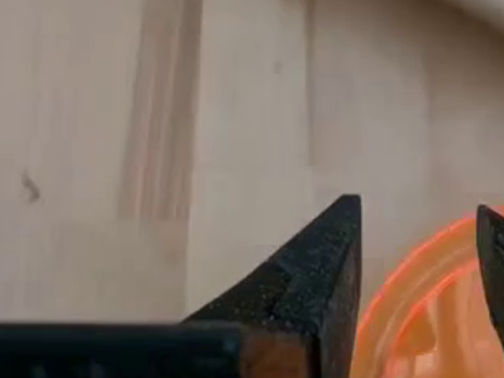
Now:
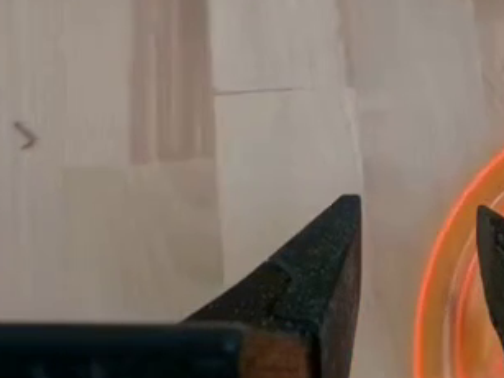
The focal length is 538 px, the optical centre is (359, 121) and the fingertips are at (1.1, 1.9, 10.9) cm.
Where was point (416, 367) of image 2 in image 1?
out of view
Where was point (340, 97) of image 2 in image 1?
[302, 174]
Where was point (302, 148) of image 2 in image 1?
[265, 215]
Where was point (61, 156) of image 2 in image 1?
[59, 210]
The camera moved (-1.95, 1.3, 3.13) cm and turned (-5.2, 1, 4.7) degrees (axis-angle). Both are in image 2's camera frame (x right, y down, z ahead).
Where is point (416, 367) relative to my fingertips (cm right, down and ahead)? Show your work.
In image 1: out of view, so can't triangulate
Depth by eye ≈ 17.3 cm
Right of the camera = (x - centre x) * depth / focal length = (416 - 359) * 17.3 / 538 = 1.8 cm
Down from the camera = (y - centre y) * depth / focal length = (367 - 121) * 17.3 / 538 = 7.9 cm
From the fingertips = (right, down, depth) - fingertips = (1.8, 7.9, 17.3) - (1.1, 1.9, 10.9) = (0.7, 6.0, 6.4) cm
Would the fingertips close on that exact spot? no
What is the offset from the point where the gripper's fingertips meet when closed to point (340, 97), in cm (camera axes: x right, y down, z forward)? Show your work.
In image 1: (302, 174)
Lens distortion: small
Without the rotation = (302, 174) rotated by (5.2, -1, -4.7) degrees = (295, 130)
Disparity in x = 295 - 340 = -45 px
Pixels from centre = 295 - 359 = -64 px
Depth = (focal length * move right - pixels from centre * move ahead) / disparity = (538 * (-1.95) - (-64) * 3.13) / (-45) = (-1049.1 - (-200.32)) / (-45) = -848.78 / (-45) = 18.9 cm
Right of the camera = (x - centre x) * depth / focal length = (340 - 359) * 18.9 / 538 = -0.7 cm
Down from the camera = (y - centre y) * depth / focal length = (97 - 121) * 18.9 / 538 = -0.8 cm
From the fingertips = (right, down, depth) - fingertips = (-0.7, -0.8, 18.9) - (1.1, 1.9, 10.9) = (-1.8, -2.7, 8.0) cm
Would the fingertips close on that exact spot? no
